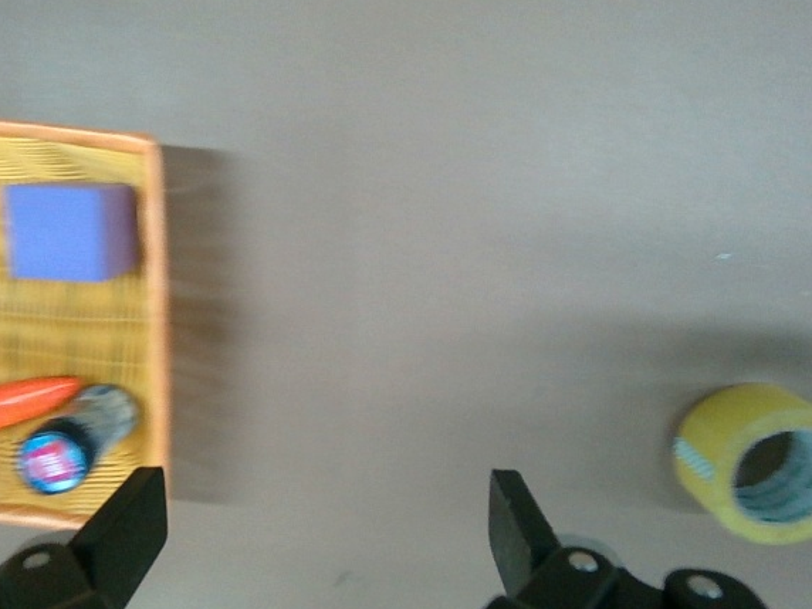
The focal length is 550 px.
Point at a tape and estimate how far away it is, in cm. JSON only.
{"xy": [744, 440], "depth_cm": 37.0}
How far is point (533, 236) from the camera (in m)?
0.408
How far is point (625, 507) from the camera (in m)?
0.452
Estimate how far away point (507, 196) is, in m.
0.403
